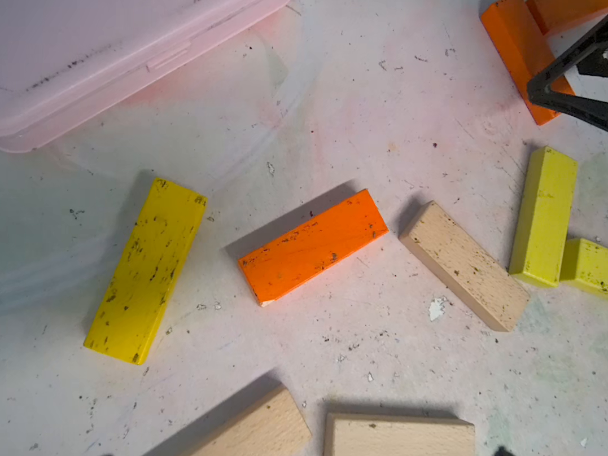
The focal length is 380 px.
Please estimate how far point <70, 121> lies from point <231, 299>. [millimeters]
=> They're about 123 mm apart.
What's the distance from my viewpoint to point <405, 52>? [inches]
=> Its depth is about 10.6 in.
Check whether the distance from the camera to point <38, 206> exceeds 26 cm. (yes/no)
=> No.
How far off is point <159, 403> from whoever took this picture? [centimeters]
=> I'd estimate 20.0 cm.
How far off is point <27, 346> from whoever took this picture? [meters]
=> Somewhere near 0.191 m.
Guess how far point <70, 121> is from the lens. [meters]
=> Estimated at 0.203 m.
